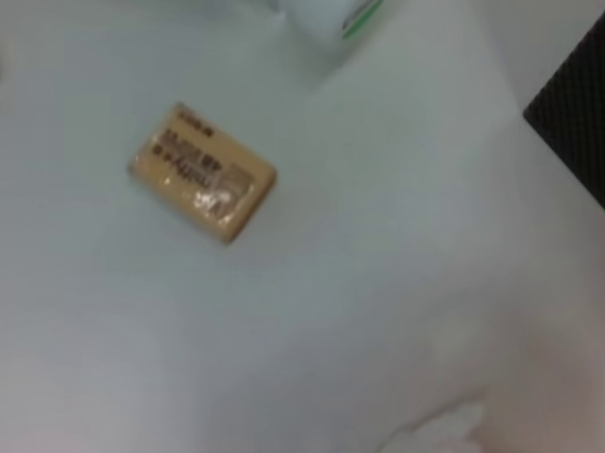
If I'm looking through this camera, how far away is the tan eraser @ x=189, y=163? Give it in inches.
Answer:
8.6
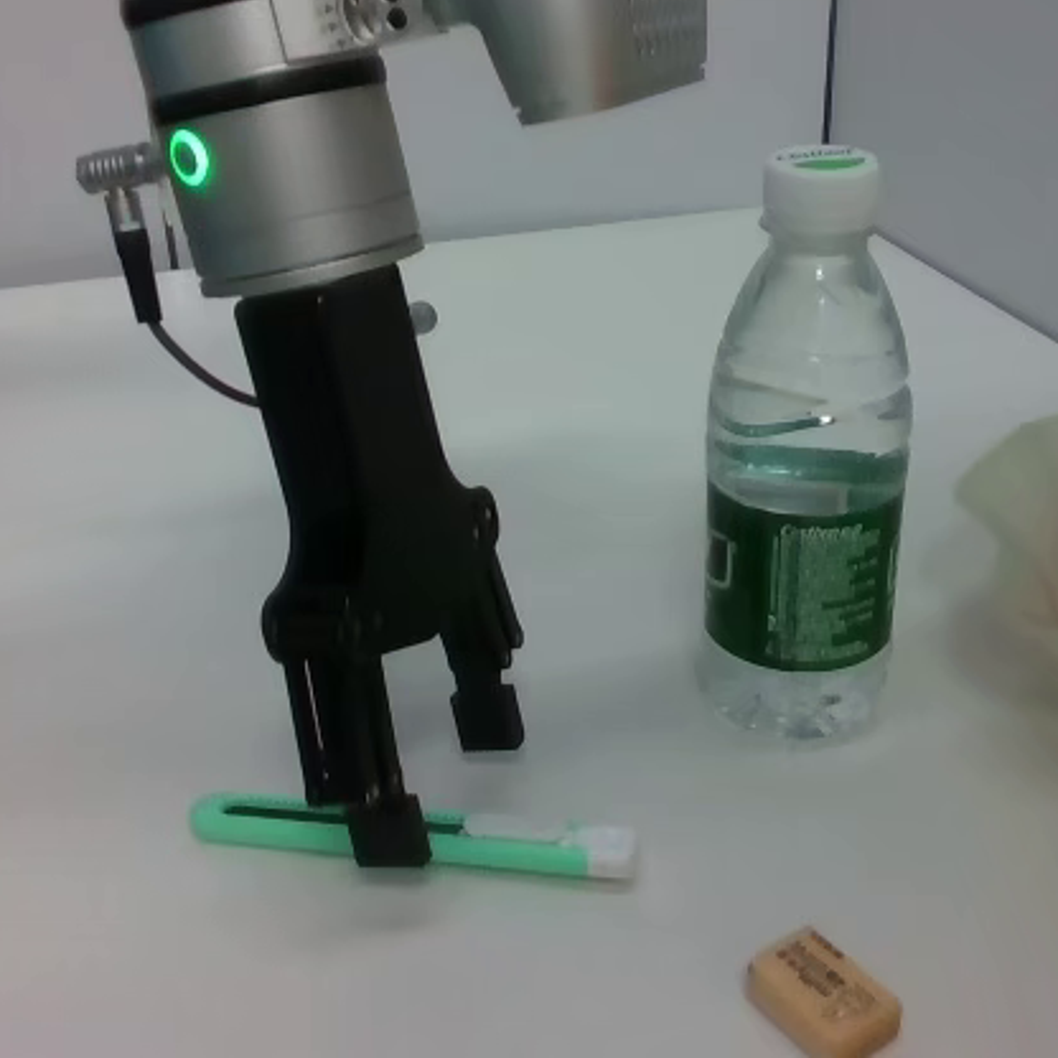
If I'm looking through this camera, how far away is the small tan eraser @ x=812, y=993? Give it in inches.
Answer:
14.5
